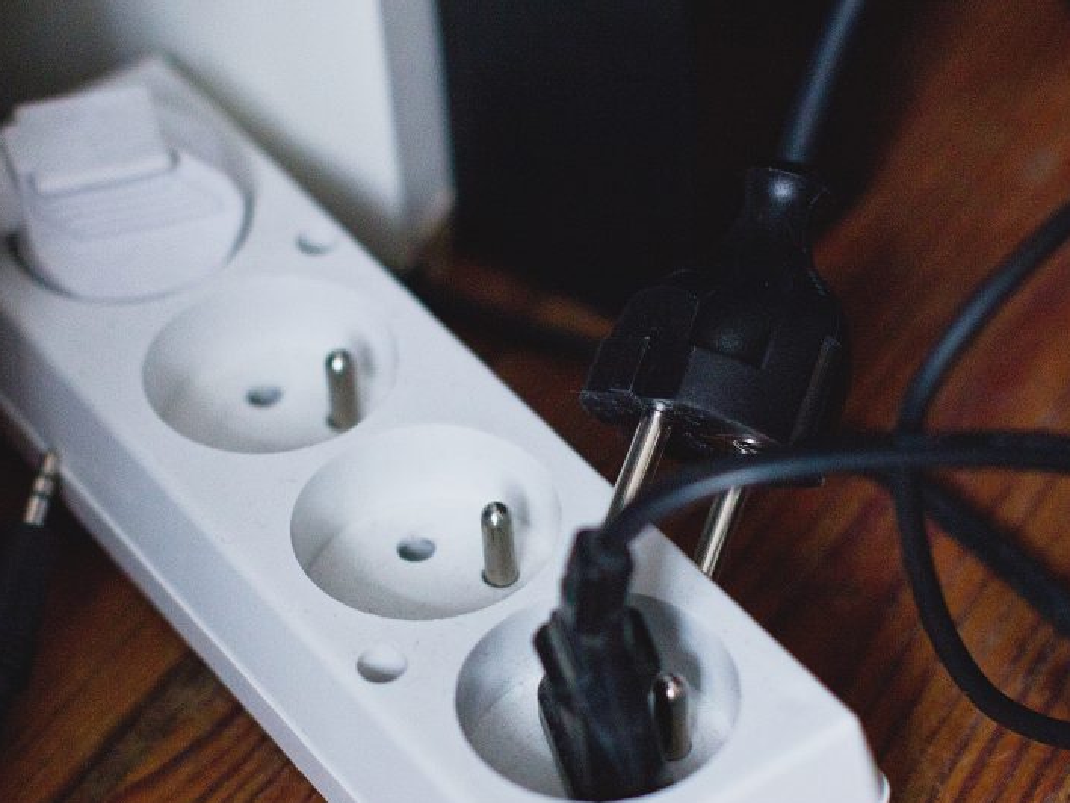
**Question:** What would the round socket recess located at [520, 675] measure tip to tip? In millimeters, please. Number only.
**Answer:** 38

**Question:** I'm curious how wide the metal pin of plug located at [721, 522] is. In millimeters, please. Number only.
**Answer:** 4

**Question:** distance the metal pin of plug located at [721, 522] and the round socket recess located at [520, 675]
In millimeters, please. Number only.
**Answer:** 35

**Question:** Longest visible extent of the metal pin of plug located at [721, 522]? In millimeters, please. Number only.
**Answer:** 19

